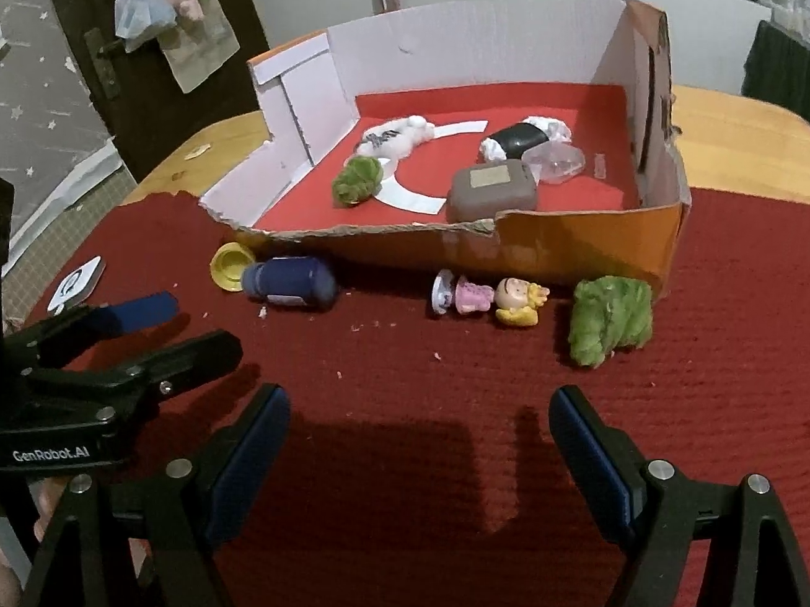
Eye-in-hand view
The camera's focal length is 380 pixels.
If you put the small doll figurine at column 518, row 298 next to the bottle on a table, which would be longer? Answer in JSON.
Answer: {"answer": "bottle"}
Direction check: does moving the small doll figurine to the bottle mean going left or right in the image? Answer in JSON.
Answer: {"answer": "left"}
